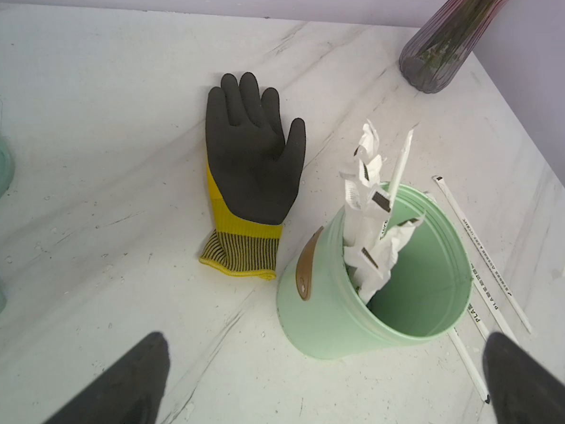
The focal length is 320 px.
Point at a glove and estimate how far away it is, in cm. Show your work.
Location: (253, 162)
Edges: (249, 275), (257, 87)
Apparent size = √((257 - 249)² + (275 - 87)²) = 188 px
Physical size ≈ 21.9 cm
Distance = focal length · physical size / apparent size = 320 · 21.9 / 188 = 37.3 cm
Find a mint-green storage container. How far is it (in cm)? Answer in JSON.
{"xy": [329, 324], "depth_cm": 23.1}
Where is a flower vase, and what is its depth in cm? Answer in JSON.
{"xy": [434, 53], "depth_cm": 54.1}
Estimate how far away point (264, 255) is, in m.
0.332
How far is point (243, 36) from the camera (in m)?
0.476
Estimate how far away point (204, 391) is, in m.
0.267
